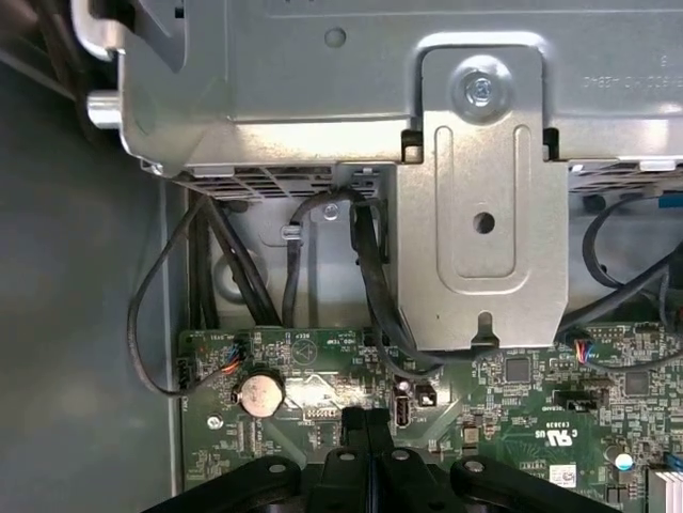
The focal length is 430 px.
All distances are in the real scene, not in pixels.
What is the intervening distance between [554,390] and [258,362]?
0.470ft

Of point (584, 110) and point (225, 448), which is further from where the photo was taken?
point (225, 448)

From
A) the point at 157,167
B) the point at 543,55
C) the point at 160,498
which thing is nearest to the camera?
the point at 157,167

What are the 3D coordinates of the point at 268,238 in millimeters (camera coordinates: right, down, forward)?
(-36, -11, 218)

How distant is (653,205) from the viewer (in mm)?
213

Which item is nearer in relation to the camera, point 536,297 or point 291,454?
point 536,297

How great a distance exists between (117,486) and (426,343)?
0.404 feet

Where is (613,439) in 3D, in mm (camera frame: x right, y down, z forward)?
(133, 87, 204)

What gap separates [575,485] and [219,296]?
20.0cm

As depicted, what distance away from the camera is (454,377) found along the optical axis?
203 mm

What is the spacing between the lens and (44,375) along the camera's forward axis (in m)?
0.115

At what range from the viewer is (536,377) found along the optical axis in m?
0.203

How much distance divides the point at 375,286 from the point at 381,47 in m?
0.069

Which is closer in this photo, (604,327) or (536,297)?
(536,297)

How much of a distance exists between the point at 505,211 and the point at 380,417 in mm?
81

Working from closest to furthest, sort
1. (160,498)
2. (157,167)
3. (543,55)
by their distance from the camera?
(157,167)
(543,55)
(160,498)

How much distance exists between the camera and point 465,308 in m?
0.119

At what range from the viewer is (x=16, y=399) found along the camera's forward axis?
105 millimetres

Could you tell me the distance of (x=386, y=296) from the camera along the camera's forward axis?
13.0cm

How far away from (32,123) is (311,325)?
0.467ft

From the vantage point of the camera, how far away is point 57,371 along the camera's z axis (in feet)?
0.394

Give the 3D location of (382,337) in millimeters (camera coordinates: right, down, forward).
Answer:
(21, 36, 200)

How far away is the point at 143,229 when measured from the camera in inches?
6.85
